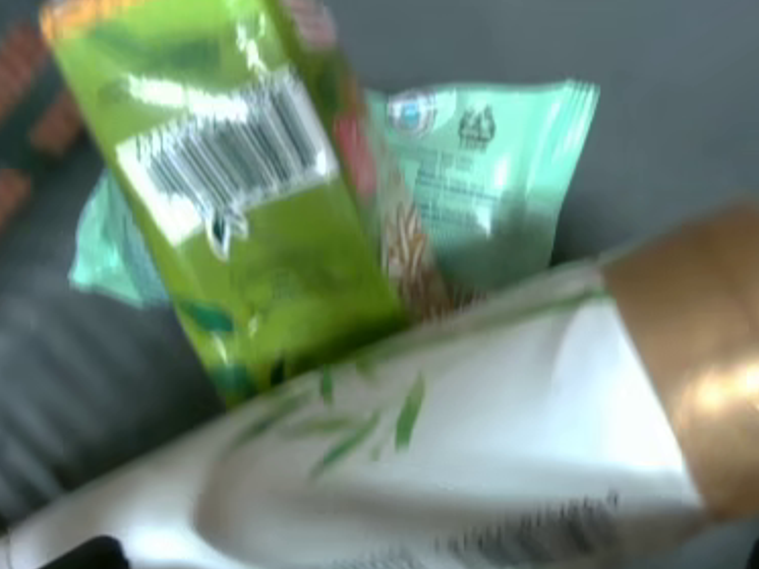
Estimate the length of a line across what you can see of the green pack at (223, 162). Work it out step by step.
True size ≈ 5.0 cm
Endpoints: (130, 207), (362, 97)
Size in pixels = √((362 − 130)² + (207 − 97)²) = 257 px
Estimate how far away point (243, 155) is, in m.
0.120
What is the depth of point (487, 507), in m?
0.100
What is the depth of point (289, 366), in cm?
14.0
